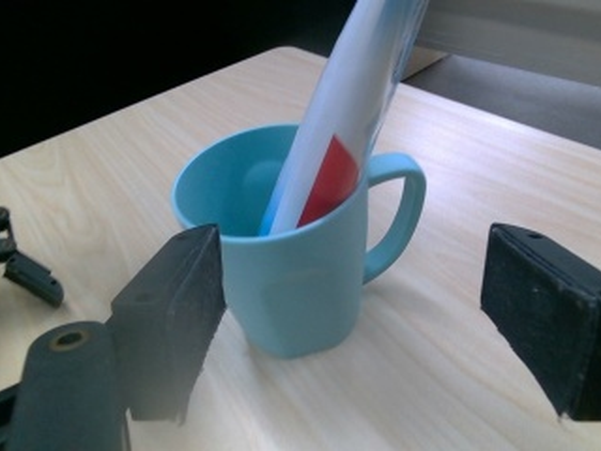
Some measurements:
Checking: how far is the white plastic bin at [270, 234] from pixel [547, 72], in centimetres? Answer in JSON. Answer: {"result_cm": null}
